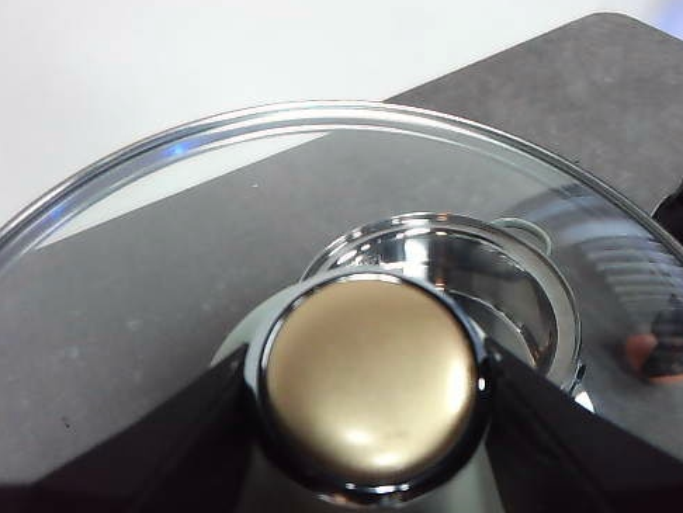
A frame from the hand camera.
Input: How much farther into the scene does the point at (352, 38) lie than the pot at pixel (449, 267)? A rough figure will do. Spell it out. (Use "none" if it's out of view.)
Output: thirty-five centimetres
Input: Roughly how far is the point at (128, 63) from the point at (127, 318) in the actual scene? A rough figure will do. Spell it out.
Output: twenty-nine centimetres
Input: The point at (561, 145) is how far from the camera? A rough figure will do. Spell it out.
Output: eighty-eight centimetres
